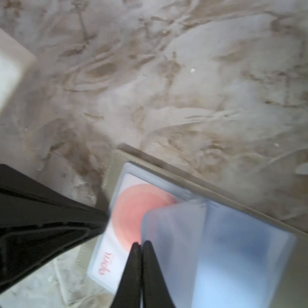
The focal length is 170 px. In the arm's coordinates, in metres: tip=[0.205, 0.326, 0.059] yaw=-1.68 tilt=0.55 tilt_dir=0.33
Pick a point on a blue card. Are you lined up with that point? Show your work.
Blue card: pixel (235, 253)
Spot straight below the gripper: (152, 227)
Gap right in the image ≈ 0.057 m
Gap up in the image ≈ -0.014 m
Image right, in the arm's axes = (cos(yaw), sin(yaw)) = (cos(-1.68), sin(-1.68)) = (-0.109, -0.994)
Image up, in the arm's axes = (-sin(yaw), cos(yaw)) = (0.994, -0.109)
Move = gap right · image right + gap up · image up = 0.057 · (-0.109, -0.994) + (-0.014) · (0.994, -0.109) = (-0.020, -0.055) m
New position = tip + move = (0.205, 0.326) + (-0.020, -0.055) = (0.185, 0.271) m
Distance to move = √((-0.020)² + (-0.055)²) = 0.059 m
Lined up (within 0.02 m)? 0.059 ≥ 0.02, so no
